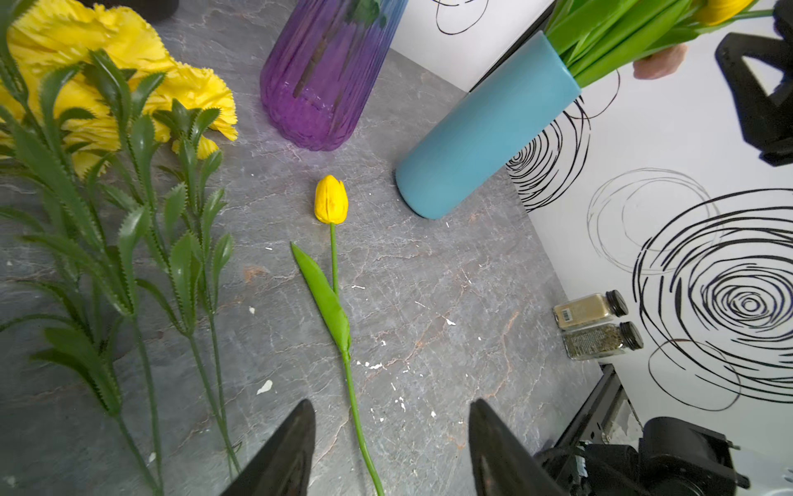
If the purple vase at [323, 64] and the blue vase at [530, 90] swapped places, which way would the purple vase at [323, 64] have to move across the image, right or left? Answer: right
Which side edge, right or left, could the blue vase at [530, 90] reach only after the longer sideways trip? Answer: left
